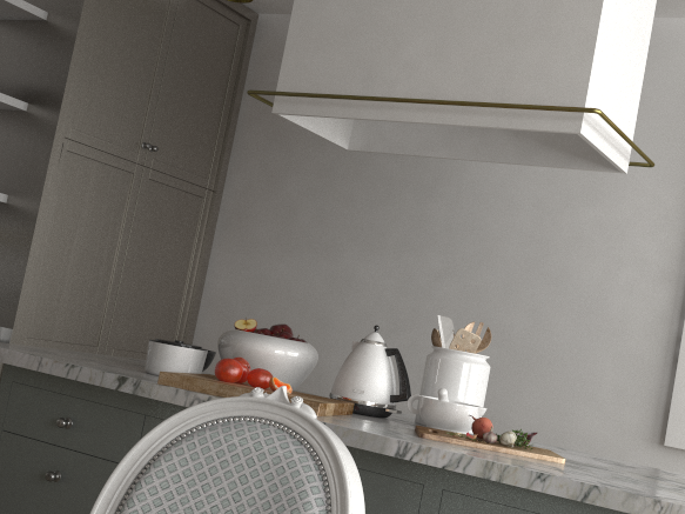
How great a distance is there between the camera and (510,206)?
13.8 feet

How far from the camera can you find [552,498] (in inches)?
80.2

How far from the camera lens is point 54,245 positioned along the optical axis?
13.8 feet

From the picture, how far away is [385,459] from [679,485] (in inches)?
25.9

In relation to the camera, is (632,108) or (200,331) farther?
(200,331)

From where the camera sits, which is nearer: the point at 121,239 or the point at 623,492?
the point at 623,492

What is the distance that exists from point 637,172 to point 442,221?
0.84 meters

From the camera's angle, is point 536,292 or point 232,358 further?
point 536,292

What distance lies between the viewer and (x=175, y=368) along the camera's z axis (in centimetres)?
276

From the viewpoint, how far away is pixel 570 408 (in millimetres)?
3948

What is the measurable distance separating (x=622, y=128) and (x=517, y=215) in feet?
4.98

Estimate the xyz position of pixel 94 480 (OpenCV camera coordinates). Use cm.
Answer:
(-62, 56, 265)

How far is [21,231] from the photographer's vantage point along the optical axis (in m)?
4.12

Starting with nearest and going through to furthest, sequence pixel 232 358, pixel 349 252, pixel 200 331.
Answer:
pixel 232 358 < pixel 349 252 < pixel 200 331

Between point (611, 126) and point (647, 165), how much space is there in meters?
0.40

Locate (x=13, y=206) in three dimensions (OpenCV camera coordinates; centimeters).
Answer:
(-128, -20, 416)

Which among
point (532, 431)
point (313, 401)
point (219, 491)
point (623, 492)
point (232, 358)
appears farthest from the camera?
point (532, 431)

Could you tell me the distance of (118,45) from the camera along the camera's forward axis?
4372 millimetres

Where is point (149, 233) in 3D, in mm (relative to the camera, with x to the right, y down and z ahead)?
(-844, -103, 4657)

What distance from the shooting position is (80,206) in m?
4.30

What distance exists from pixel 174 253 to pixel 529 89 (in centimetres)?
262

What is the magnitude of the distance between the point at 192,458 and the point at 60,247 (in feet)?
10.4

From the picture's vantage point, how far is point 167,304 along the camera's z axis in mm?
4805
